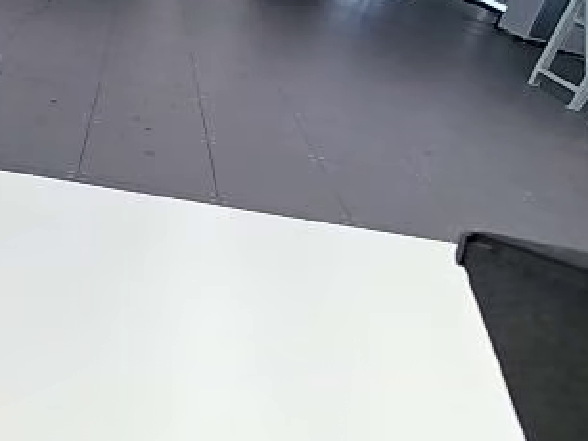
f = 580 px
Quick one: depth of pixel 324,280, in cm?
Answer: 42.3 cm
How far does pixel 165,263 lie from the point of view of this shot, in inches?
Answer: 14.9 in
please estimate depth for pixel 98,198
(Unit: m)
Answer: 0.420 m
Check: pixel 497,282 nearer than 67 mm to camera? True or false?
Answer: false
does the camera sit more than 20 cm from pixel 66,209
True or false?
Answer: true
